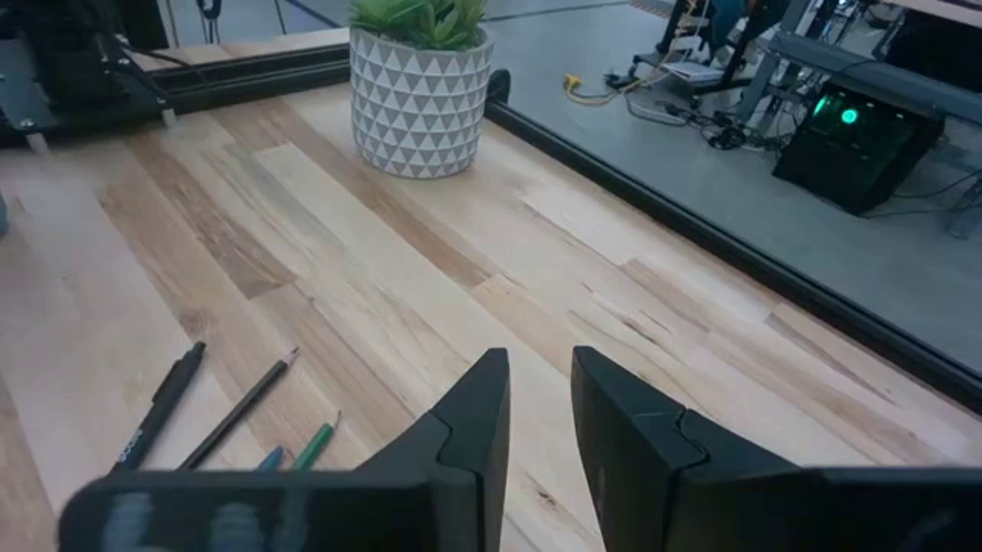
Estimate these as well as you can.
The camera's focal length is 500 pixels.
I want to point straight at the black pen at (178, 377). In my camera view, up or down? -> Down.
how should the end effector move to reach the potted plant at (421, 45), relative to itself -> 7.3 cm left / 9.3 cm up / 37.5 cm forward.
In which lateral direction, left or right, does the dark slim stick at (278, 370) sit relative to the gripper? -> Left.
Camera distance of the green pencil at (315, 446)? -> 27.7 cm.
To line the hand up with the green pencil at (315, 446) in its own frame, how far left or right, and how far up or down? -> 11.0 cm left / 13.0 cm down.
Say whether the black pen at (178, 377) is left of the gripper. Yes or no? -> Yes.
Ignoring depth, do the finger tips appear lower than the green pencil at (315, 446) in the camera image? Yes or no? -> No.
